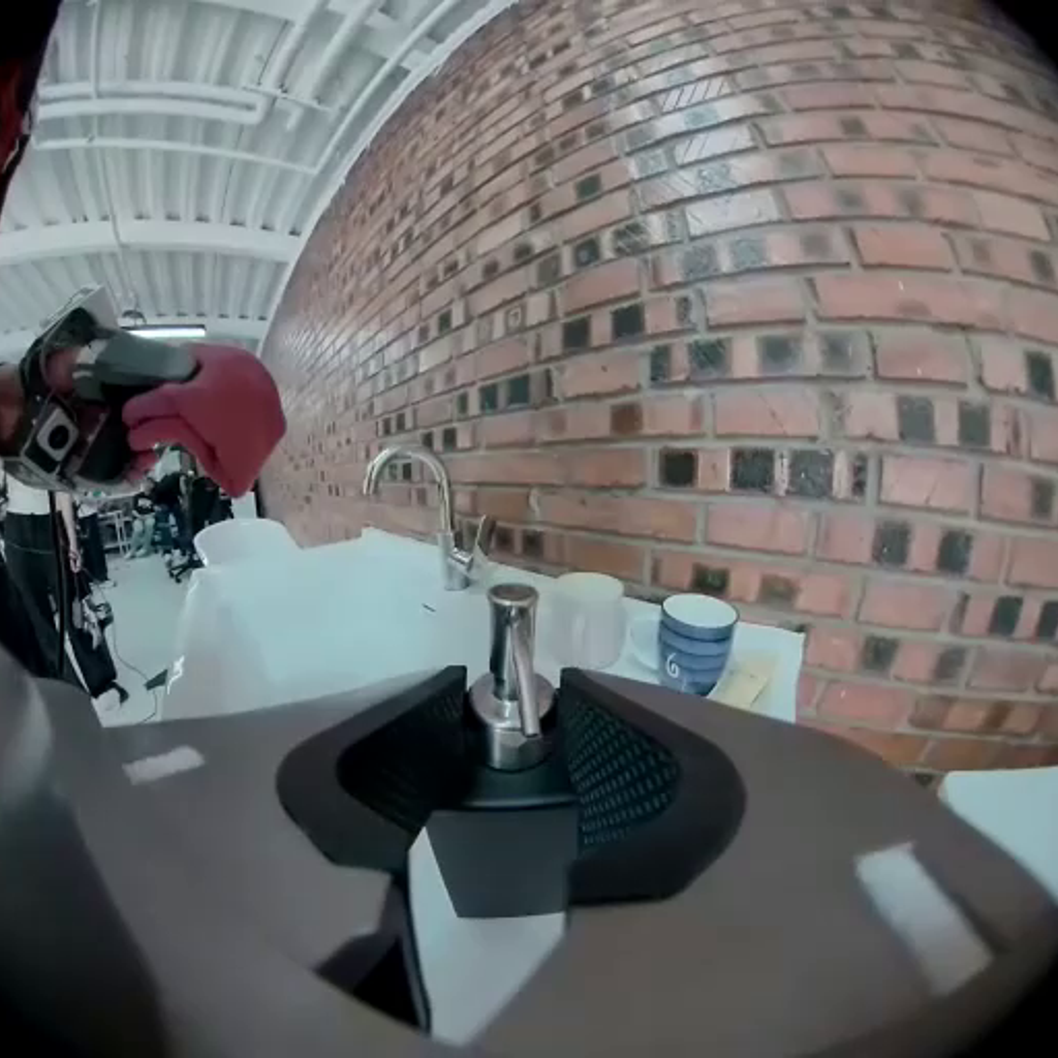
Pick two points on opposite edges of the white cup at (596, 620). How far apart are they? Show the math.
True span ≈ 9.0 cm
Endpoints: (548, 620), (625, 620)
Span in the image = 625 − 548 = 77 px
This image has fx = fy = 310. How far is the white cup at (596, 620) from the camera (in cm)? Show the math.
Distance from the camera = focal length × true span / span in the image = 310 × 9.0 / 77 = 36.2 cm
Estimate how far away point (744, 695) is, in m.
0.222
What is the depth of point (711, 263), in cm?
26.4
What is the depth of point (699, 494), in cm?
33.3
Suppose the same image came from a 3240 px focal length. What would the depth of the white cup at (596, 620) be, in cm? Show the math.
Distance from the camera = focal length × true span / span in the image = 3240 × 9.0 / 77 = 378.7 cm
